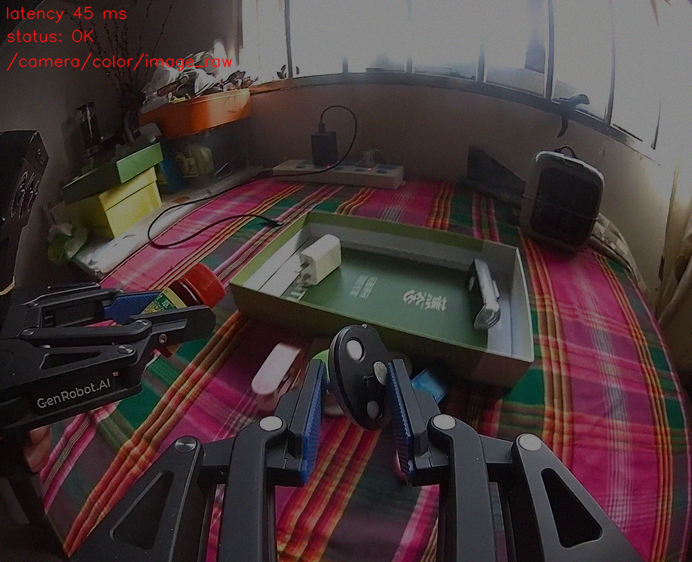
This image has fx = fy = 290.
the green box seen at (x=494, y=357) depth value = 16.4 cm.
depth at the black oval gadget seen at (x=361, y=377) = 10.9 cm.
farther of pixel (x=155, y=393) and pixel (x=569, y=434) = Pixel (x=155, y=393).
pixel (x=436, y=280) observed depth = 27.6 cm.
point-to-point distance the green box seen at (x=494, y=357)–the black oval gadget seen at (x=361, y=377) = 10.7 cm.
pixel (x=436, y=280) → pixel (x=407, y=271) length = 3.1 cm.
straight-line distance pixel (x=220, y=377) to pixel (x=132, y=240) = 38.3 cm.
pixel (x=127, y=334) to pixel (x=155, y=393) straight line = 13.1 cm.
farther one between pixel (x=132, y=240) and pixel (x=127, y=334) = Pixel (x=132, y=240).
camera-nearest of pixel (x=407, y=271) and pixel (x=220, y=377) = Pixel (x=220, y=377).
